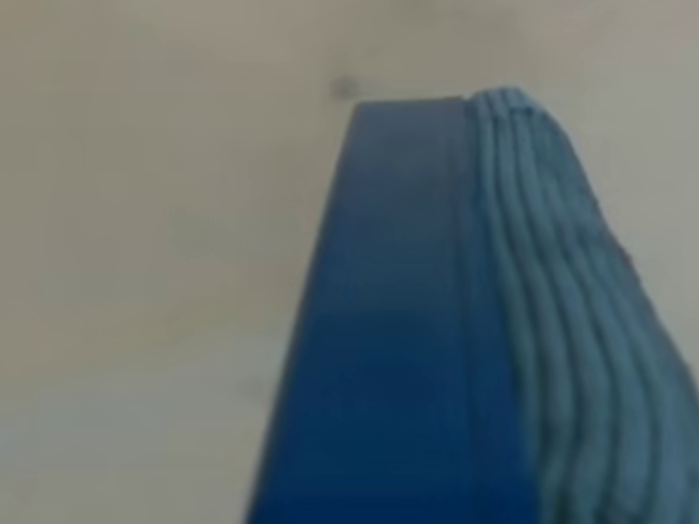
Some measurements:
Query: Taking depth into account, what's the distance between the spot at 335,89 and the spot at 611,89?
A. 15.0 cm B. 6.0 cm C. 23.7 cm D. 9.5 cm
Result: D
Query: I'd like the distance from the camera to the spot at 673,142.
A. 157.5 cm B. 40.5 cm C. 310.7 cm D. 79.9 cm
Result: B
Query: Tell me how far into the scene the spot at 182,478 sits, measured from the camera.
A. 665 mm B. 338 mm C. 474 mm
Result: B
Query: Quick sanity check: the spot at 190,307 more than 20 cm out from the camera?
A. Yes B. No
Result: A
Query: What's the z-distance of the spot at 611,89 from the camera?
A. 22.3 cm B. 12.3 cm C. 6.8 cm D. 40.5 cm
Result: D
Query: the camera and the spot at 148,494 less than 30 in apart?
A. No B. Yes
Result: B
